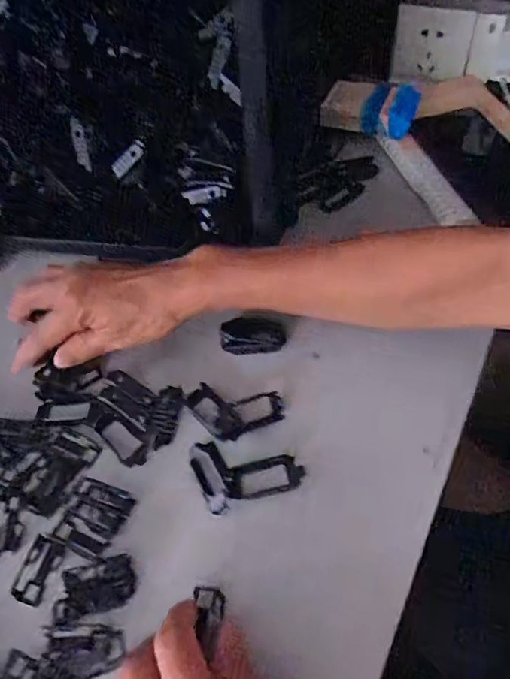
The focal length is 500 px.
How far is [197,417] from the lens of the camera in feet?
1.203

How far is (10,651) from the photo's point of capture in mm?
293

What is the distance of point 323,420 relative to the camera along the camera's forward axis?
0.366m

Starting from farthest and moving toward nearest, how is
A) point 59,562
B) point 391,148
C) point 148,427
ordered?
1. point 391,148
2. point 148,427
3. point 59,562

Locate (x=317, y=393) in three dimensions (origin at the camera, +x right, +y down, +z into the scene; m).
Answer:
(0.048, 0.041, 0.377)

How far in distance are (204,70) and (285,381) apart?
0.906 feet

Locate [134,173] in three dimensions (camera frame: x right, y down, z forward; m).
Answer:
(-0.110, -0.151, 0.451)

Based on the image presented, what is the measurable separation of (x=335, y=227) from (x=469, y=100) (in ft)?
0.722

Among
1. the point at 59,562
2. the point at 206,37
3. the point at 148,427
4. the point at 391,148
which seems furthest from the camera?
the point at 391,148

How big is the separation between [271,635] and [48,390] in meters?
0.233

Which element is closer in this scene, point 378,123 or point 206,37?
point 206,37

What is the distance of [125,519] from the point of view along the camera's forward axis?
336 mm

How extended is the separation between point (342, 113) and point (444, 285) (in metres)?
0.280

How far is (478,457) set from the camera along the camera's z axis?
0.551 m

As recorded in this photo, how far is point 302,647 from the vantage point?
0.291 metres

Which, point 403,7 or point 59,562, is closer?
point 59,562

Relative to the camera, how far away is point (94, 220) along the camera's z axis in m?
0.448

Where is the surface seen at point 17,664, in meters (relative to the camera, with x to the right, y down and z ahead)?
(-0.137, 0.188, 0.288)

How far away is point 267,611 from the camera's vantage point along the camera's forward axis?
0.302 m

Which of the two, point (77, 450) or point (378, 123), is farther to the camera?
point (378, 123)

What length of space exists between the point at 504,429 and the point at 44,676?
0.490m

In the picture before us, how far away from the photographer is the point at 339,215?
1.608 ft

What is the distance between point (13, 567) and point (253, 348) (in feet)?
0.732
